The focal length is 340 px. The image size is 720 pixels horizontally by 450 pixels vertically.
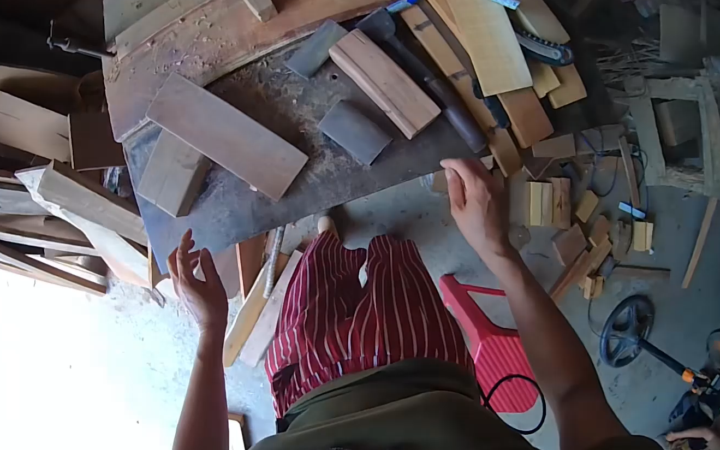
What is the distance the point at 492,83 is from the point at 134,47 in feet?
2.12

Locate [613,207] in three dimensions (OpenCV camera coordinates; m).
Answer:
(1.148, -0.116, 1.202)

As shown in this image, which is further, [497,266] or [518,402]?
[518,402]

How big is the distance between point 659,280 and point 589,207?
800 millimetres

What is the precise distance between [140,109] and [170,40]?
0.462 feet

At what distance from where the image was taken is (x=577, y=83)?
0.46 metres

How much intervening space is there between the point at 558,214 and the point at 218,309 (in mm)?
1242

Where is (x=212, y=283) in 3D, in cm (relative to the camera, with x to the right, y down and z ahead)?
(-20.9, 7.9, 43.6)

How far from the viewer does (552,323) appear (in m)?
0.33

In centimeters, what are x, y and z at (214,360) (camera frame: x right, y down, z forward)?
(-19.6, 17.9, 39.5)

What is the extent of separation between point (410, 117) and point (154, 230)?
0.48 metres

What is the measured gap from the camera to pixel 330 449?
18.8 centimetres

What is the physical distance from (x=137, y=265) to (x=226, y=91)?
0.84 meters

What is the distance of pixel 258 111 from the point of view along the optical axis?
507 mm

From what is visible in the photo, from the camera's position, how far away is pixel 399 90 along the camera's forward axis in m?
0.45

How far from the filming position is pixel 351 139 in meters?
0.49

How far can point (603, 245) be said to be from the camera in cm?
121.4

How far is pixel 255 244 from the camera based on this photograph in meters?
1.21

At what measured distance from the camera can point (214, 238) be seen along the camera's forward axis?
0.53 metres
